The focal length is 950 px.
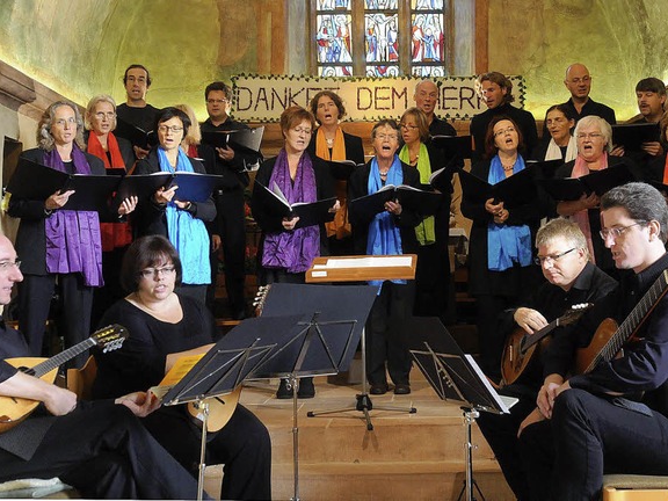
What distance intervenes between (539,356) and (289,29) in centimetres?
790

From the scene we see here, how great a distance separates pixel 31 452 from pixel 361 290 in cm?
148

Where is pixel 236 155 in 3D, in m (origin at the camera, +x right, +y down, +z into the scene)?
(-0.68, -0.66, 6.59)

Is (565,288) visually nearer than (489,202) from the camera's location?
Yes

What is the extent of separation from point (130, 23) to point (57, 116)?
5.86 meters

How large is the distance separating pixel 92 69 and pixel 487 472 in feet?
23.5

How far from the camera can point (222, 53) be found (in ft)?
36.5

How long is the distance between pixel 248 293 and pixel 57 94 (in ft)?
8.44

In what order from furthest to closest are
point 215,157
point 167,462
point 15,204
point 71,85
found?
point 71,85
point 215,157
point 15,204
point 167,462

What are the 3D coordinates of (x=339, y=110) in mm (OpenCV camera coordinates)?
(36, -959, 6524)

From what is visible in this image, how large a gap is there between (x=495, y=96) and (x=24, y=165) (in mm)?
3447

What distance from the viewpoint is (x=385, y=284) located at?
5.85 meters

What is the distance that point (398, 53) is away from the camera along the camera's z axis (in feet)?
37.5

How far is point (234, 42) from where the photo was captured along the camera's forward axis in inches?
439

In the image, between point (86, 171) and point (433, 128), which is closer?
point (86, 171)

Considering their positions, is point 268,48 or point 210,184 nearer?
point 210,184

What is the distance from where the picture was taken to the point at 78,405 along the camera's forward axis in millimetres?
3657

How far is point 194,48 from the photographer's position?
439 inches

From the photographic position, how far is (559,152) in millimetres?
6367

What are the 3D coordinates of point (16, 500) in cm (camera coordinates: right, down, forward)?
(-108, 85, 324)

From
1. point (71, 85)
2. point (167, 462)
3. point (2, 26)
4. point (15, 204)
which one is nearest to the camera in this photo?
point (167, 462)

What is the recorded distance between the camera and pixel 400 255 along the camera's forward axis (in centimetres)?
519

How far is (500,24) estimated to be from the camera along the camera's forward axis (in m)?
11.1
